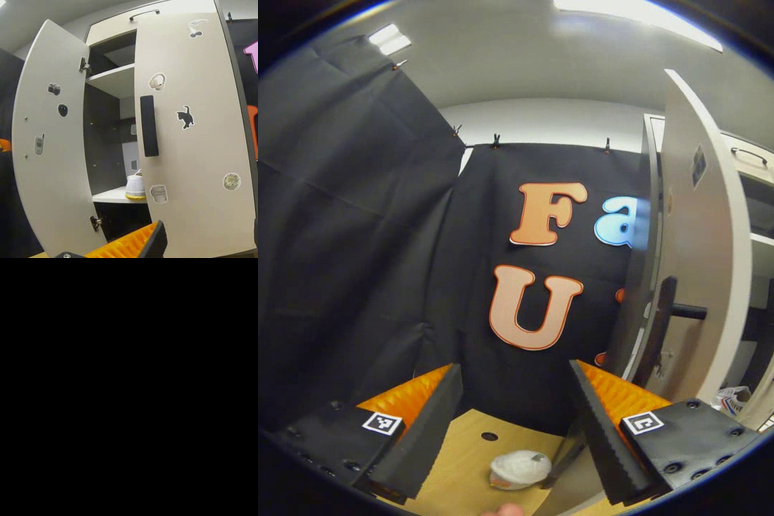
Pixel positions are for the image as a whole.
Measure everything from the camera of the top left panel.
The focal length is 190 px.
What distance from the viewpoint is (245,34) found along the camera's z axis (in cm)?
84.1

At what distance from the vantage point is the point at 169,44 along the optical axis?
0.50 metres

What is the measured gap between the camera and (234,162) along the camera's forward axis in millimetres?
371

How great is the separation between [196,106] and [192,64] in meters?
0.14

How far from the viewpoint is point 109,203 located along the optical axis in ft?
2.16

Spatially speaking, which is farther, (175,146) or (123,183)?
(123,183)

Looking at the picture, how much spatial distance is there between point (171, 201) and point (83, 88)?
1.695 feet

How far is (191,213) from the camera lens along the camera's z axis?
0.40 m

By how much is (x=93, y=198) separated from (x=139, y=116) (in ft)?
1.14

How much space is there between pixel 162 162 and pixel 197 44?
1.258 ft

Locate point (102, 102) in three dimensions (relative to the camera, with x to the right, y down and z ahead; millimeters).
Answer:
(-120, -123, 782)

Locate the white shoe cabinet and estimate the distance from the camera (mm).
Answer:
(117,88), 794 mm

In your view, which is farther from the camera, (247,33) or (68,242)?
(247,33)

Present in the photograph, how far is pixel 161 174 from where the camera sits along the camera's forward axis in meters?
0.45

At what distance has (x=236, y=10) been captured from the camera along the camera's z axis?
1205 millimetres

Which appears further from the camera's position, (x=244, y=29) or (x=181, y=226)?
(x=244, y=29)

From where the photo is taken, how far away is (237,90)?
393 millimetres

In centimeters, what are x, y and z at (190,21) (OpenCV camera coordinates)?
(15.7, -40.0, 49.3)
